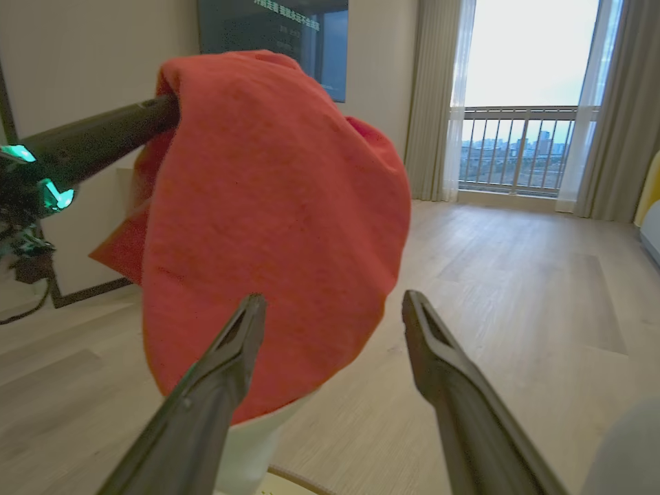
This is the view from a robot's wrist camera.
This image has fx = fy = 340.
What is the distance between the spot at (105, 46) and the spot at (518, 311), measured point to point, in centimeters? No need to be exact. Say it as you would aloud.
One hundred eighty-five centimetres.

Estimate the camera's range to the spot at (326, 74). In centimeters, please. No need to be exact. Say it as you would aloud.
Two hundred twenty centimetres.

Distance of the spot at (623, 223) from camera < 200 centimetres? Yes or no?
No.

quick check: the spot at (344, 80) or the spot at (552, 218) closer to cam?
The spot at (344, 80).

